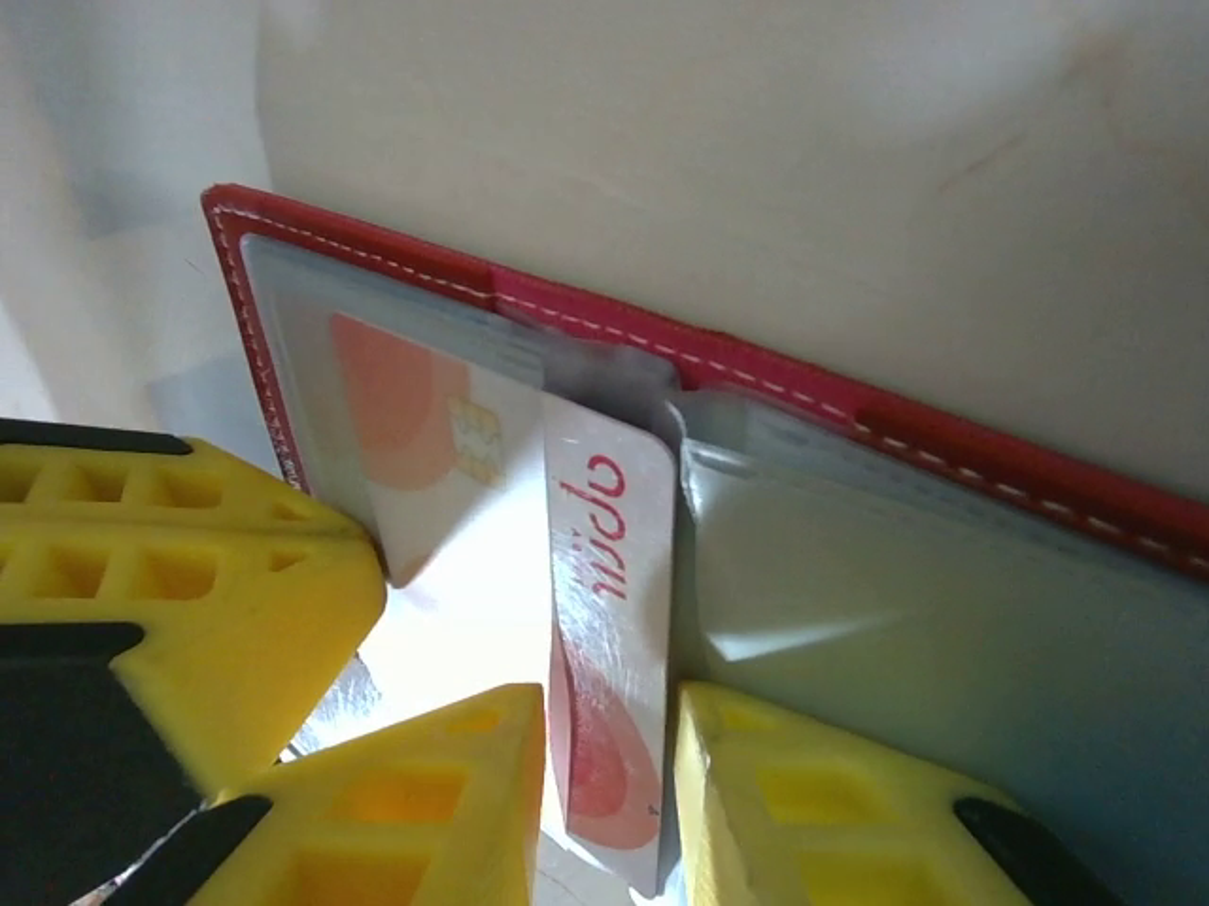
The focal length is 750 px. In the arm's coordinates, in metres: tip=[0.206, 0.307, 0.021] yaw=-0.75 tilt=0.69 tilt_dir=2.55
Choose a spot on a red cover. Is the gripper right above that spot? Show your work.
Red cover: pixel (1109, 508)
Going straight down, the gripper lands at: (615, 714)
Error right in the picture ≈ 0.039 m
Error up in the picture ≈ 0.047 m
Picture right, in the arm's axes = (cos(yaw), sin(yaw)) = (cos(-0.75), sin(-0.75)) = (0.732, -0.682)
Picture up, in the arm's axes = (-sin(yaw), cos(yaw)) = (0.682, 0.732)
Move = error right × picture right + error up × picture up = 0.039 × (0.732, -0.682) + 0.047 × (0.682, 0.732) = (0.061, 0.008) m
Goal = tip + move = (0.206, 0.307) + (0.061, 0.008) = (0.267, 0.315) m
Length of the move = √(0.061² + 0.008²) = 0.062 m
Lined up (within 0.02 m)? 0.062 ≥ 0.02, so no
